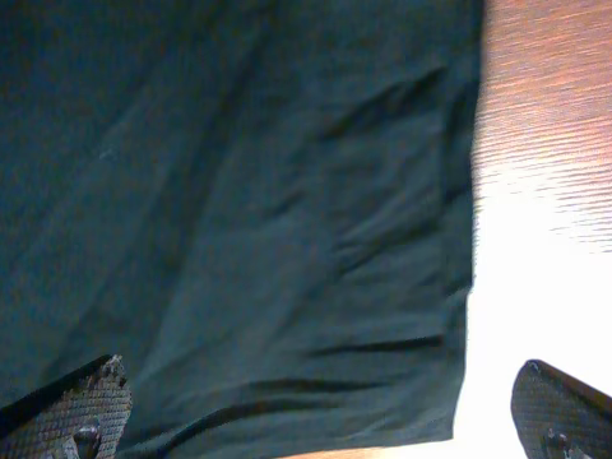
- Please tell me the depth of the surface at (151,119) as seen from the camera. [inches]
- 7.0 inches.
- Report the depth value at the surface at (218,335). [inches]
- 8.5 inches.
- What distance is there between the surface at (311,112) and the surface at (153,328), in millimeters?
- 135 millimeters.
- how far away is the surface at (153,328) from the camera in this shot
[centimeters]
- 21.5 centimeters.
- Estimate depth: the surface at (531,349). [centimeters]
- 21.1 centimeters.
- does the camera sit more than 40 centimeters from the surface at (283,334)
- No.
